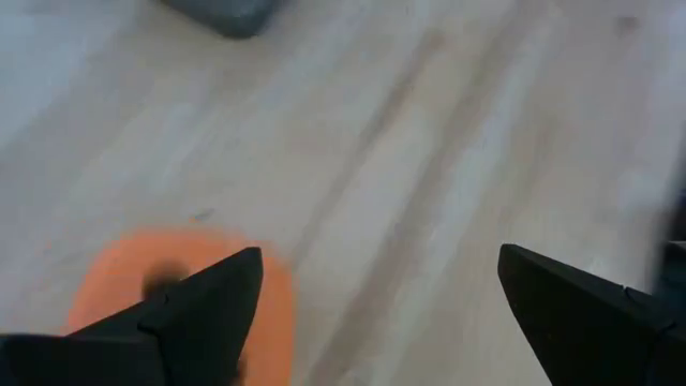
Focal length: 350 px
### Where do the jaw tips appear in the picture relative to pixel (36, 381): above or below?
The jaw tips appear above pixel (36, 381) in the picture.

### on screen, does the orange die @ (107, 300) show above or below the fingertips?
The orange die @ (107, 300) appears below the fingertips in the 2D image.

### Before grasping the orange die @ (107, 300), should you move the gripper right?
No

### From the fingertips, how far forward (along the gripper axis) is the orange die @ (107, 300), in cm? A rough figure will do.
7 cm along the approach axis.

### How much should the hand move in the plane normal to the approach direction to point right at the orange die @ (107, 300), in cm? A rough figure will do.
Go 15 cm to the left and 7 cm down.

